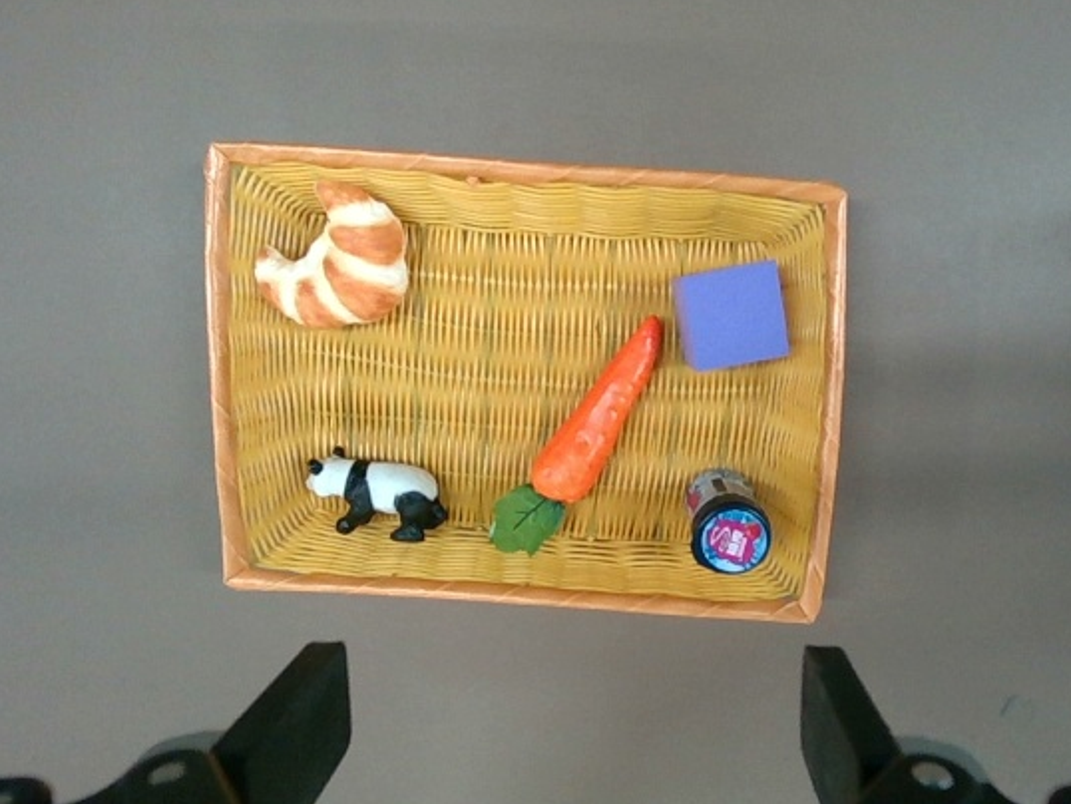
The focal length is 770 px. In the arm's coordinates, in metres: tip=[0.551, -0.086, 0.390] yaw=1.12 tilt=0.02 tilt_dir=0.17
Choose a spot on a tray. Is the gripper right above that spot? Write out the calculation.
Tray: at (833, 410)
Spot straight below the gripper: (603, 439)
Error right in the image ≈ 0.145 m
Error up in the image ≈ 0.020 m
Image right, in the arm's axes = (cos(yaw), sin(yaw)) = (cos(1.12), sin(1.12)) = (0.436, 0.900)
Image up, in the arm's axes = (-sin(yaw), cos(yaw)) = (-0.900, 0.436)
Move = error right × image right + error up × image up = 0.145 × (0.436, 0.900) + 0.020 × (-0.900, 0.436) = (0.045, 0.139) m
Target = tip + move = (0.551, -0.086) + (0.045, 0.139) = (0.596, 0.053) m
Length of the move = √(0.045² + 0.139²) = 0.146 m
Lined up (within 0.02 m)? 0.146 ≥ 0.02, so no
